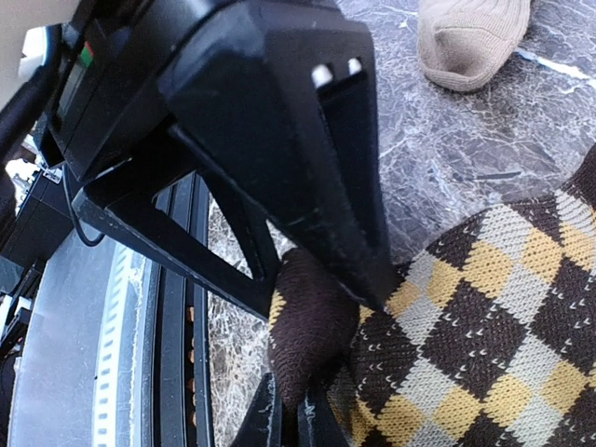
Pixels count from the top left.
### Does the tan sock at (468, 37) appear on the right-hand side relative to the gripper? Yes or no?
yes

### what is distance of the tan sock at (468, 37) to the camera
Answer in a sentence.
It's about 10.2 cm away.

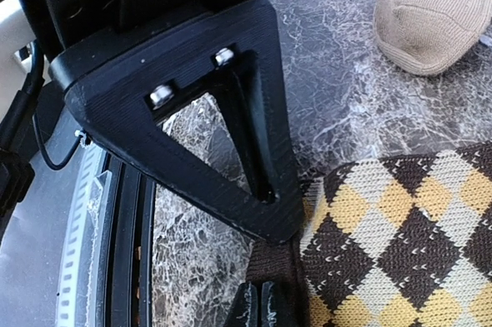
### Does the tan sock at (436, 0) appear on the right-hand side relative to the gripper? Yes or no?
yes

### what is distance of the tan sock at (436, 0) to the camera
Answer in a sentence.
It's about 8.7 cm away.

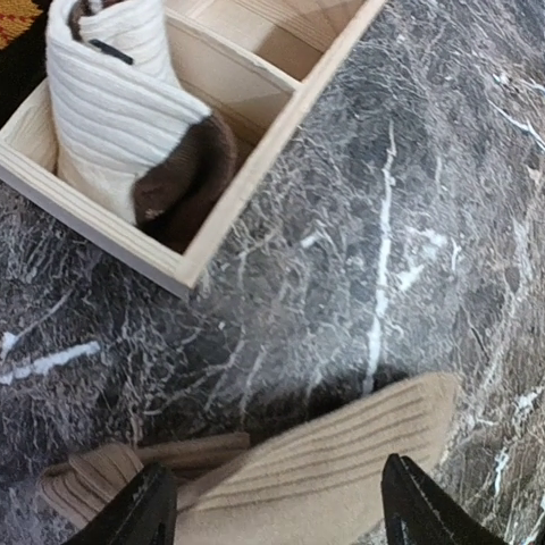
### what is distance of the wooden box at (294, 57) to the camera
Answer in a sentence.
It's about 18.7 cm away.

